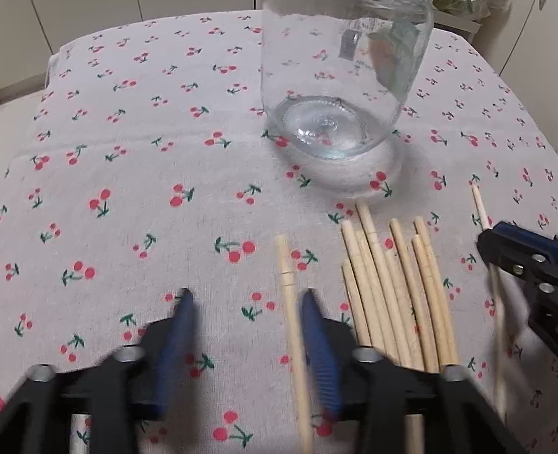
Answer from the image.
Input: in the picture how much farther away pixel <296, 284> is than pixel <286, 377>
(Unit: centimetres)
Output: Around 2.1 cm.
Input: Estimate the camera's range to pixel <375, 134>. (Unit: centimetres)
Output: Around 15.4 cm.
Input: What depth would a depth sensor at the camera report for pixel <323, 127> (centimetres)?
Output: Around 14.4 cm.
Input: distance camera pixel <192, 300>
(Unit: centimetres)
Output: Around 12.3 cm.
